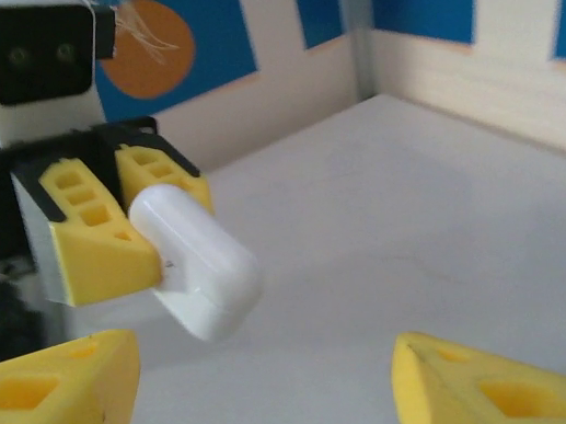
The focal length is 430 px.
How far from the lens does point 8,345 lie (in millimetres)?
462

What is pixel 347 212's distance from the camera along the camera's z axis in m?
0.633

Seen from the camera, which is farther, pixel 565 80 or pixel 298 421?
pixel 565 80

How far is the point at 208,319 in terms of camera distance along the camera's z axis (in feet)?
0.489

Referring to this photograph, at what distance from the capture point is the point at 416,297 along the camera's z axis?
1.599 feet

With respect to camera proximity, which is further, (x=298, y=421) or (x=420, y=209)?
(x=420, y=209)

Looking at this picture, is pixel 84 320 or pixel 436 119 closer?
pixel 84 320

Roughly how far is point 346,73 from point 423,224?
479 mm

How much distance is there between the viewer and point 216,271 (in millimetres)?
139

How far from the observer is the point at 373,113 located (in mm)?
861

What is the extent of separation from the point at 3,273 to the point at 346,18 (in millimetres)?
838

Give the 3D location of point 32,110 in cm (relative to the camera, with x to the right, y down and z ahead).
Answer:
(-11.1, -4.5, 18.2)

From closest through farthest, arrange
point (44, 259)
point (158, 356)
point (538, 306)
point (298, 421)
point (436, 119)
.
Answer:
point (44, 259)
point (298, 421)
point (538, 306)
point (158, 356)
point (436, 119)

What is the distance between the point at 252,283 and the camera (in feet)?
0.471

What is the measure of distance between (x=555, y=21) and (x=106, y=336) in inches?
26.67

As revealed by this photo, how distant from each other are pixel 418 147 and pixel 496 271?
0.291m

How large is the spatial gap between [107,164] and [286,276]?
0.390 metres

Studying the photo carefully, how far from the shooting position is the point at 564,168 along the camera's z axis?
0.603 metres

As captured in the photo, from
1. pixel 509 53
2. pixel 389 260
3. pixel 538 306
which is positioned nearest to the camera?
pixel 538 306

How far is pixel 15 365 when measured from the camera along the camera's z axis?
0.072 m

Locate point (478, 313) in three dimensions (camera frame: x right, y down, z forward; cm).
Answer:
(20.1, 10.4, 45.5)

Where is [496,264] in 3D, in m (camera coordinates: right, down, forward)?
(0.241, 0.059, 0.499)

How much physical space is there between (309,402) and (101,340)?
1.232 ft
